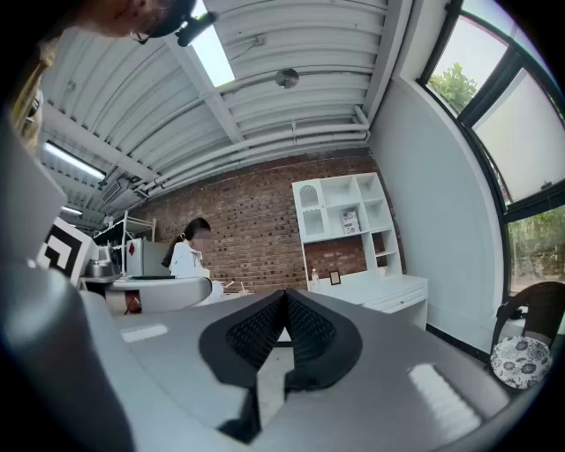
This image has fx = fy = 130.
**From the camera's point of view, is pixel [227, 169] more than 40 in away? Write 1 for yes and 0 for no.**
1

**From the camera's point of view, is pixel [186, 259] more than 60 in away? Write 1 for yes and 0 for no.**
0

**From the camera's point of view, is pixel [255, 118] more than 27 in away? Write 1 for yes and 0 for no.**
1

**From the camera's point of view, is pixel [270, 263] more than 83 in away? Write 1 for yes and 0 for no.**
0

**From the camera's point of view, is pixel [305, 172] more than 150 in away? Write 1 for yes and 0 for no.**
0

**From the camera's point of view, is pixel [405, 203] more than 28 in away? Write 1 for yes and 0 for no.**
1

